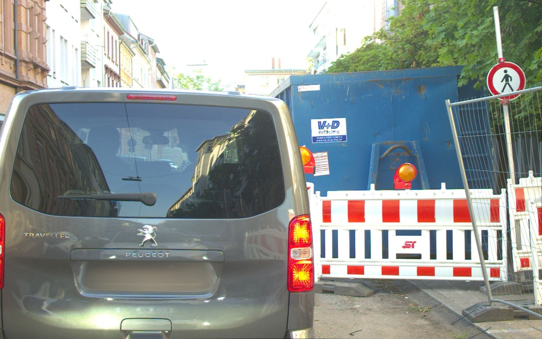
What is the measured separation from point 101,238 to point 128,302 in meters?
0.36

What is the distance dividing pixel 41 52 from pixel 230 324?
3249 centimetres

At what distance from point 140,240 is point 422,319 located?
17.2ft

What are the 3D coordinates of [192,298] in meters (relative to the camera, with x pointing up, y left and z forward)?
(-0.68, 0.39, 4.96)

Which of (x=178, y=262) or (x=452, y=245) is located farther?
(x=452, y=245)

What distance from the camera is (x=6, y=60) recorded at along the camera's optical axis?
31017 millimetres

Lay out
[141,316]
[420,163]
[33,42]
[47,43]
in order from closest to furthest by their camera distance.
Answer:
[141,316], [420,163], [33,42], [47,43]

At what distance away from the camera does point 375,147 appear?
12213mm

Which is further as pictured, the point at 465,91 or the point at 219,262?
the point at 465,91

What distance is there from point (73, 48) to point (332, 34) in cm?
3759

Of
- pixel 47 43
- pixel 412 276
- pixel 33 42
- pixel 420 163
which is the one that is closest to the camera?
pixel 412 276

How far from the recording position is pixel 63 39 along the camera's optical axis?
42.0 meters

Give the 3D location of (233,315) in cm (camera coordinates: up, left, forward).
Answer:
(-77, 18, 498)

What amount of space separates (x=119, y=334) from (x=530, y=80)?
668 cm

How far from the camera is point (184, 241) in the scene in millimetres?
4936

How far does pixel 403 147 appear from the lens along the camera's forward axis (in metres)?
12.3

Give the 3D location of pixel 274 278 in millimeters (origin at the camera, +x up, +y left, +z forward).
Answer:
(-584, -28, 5042)

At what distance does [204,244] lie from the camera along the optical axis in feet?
16.3

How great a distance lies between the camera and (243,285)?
499 cm

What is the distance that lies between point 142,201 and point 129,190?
0.09 meters

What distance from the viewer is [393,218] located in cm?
1076

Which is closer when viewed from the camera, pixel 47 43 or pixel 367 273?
pixel 367 273

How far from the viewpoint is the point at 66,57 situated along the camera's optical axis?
42539 mm
